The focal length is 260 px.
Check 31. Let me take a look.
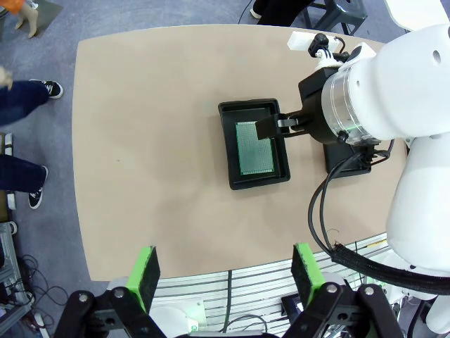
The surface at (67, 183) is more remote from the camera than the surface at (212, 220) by 75cm.
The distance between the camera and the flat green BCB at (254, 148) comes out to 57cm.
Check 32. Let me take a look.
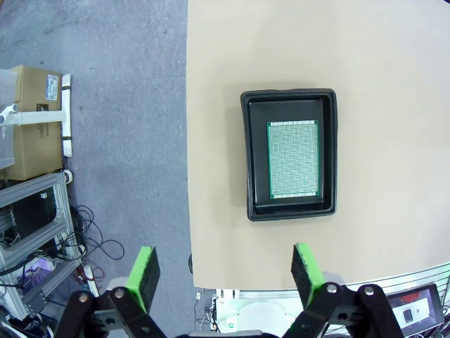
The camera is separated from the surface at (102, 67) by 121cm.
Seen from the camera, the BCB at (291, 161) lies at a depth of 38cm.
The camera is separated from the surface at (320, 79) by 35cm.
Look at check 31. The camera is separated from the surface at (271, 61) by 58cm.
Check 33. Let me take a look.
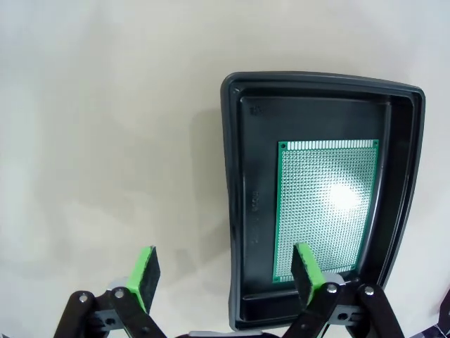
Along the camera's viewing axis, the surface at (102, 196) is 17cm out.
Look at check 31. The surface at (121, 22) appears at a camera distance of 134cm.
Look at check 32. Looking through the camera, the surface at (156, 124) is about 126cm away.
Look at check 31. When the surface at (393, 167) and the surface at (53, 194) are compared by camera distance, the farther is the surface at (53, 194).
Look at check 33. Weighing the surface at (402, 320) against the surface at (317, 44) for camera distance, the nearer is the surface at (317, 44).
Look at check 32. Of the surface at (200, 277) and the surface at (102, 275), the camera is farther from the surface at (102, 275).
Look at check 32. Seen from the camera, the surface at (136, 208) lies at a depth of 138cm.
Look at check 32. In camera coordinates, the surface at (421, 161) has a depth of 37cm.
